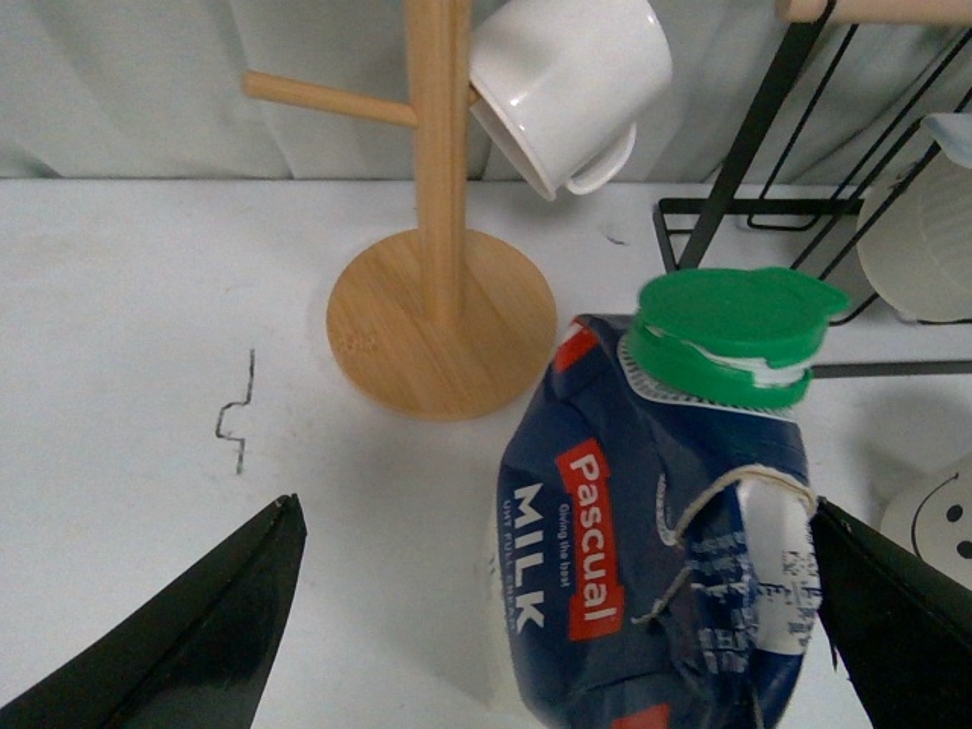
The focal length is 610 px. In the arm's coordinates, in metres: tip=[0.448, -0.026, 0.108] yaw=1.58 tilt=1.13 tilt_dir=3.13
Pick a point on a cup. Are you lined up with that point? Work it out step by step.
Cup: pixel (565, 72)
Spot straight below the gripper: (498, 609)
Gap right in the picture ≈ 0.020 m
Gap up in the picture ≈ 0.172 m
Picture right, in the arm's axes = (cos(yaw), sin(yaw)) = (cos(1.58), sin(1.58)) = (-0.009, 1.000)
Picture up, in the arm's axes = (-sin(yaw), cos(yaw)) = (-1.000, -0.009)
Move = gap right × picture right + gap up × picture up = 0.020 × (-0.009, 1.000) + 0.172 × (-1.000, -0.009) = (-0.172, 0.018) m
Target = tip + move = (0.448, -0.026) + (-0.172, 0.018) = (0.276, -0.008) m
Length of the move = √((-0.172)² + 0.018²) = 0.173 m
Lined up (within 0.02 m)? 0.173 ≥ 0.02, so no
